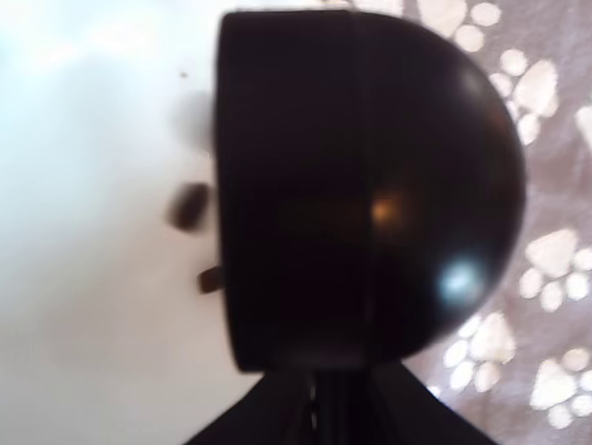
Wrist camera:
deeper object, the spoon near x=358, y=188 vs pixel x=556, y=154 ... Pixel x=556, y=154
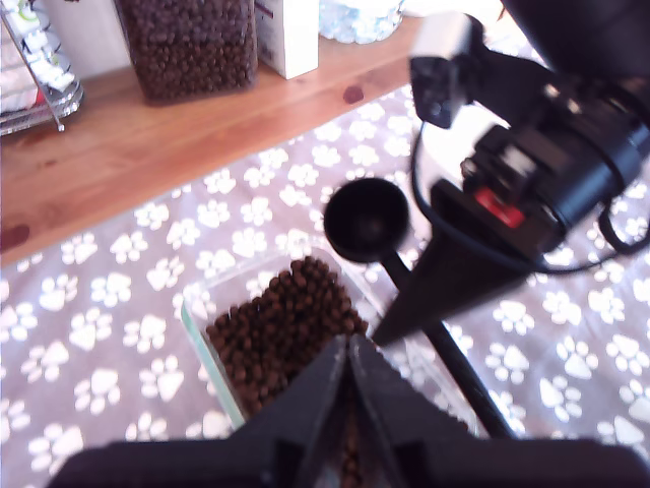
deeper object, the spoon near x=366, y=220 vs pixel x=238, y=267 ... Pixel x=238, y=267
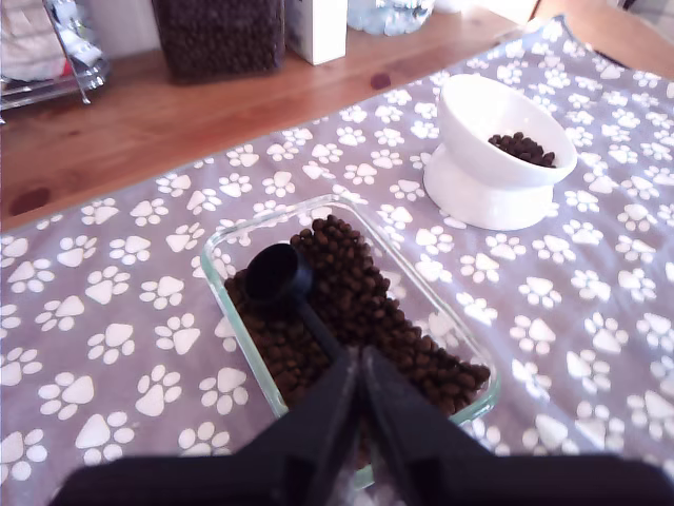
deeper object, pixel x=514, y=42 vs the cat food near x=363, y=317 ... Pixel x=514, y=42
